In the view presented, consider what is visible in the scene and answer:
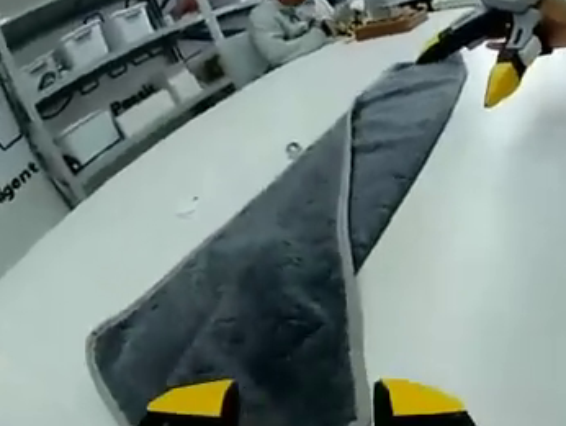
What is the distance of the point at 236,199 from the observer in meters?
0.434

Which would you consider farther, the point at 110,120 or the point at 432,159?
the point at 110,120

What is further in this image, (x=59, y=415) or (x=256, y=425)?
(x=59, y=415)

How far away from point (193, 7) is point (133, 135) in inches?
53.17

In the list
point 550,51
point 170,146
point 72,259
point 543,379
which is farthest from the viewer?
point 170,146

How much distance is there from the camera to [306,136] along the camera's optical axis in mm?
523

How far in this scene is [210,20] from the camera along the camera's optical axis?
2332 millimetres

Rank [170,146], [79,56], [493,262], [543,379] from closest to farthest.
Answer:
[543,379], [493,262], [170,146], [79,56]

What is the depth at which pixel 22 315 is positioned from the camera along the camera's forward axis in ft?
1.427

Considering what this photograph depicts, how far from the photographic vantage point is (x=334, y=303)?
0.223 meters

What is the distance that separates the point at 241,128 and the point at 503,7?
570 mm

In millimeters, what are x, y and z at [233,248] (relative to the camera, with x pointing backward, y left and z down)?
(-333, 49, 34)

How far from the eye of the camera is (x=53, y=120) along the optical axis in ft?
6.966

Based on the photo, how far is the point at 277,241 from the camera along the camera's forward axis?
313 mm

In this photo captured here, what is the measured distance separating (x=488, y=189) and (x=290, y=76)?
0.975 metres

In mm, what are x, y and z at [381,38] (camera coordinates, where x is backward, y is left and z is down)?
(-1236, -389, -709)

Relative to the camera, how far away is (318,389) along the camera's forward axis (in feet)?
0.566

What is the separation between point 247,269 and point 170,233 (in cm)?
17.8

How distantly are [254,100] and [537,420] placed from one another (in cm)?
98.2

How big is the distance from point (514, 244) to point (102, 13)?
10.398 feet

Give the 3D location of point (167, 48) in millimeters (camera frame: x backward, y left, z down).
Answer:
(-2804, 1066, -1509)

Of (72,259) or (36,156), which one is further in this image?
(36,156)

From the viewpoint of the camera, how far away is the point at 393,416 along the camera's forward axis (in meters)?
0.079
